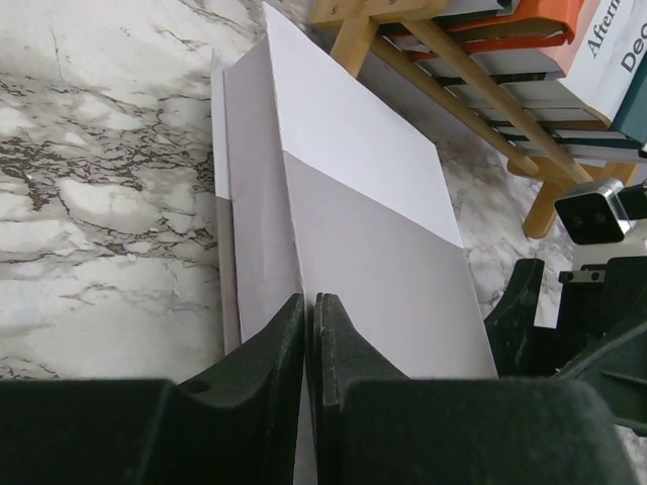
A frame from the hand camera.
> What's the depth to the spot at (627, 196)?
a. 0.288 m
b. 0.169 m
a.
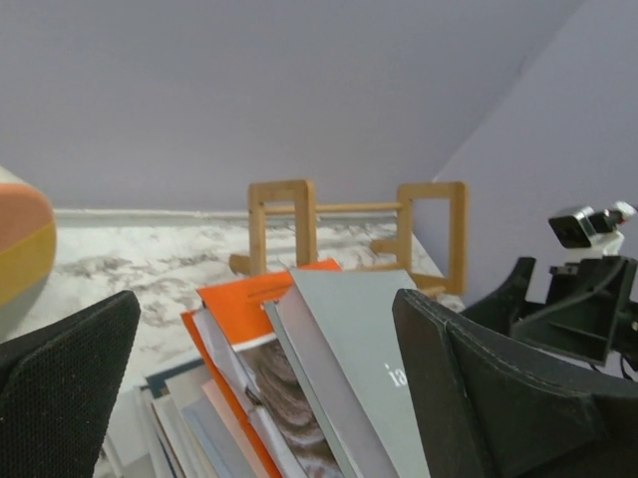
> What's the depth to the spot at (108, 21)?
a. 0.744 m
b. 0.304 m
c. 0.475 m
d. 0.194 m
c.
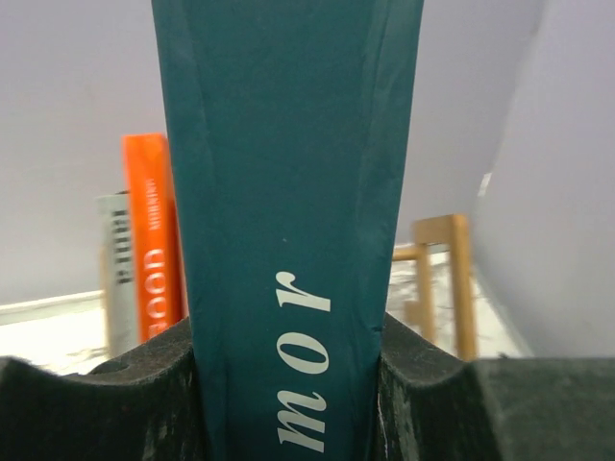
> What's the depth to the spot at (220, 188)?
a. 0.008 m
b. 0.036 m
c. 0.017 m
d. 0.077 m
d.
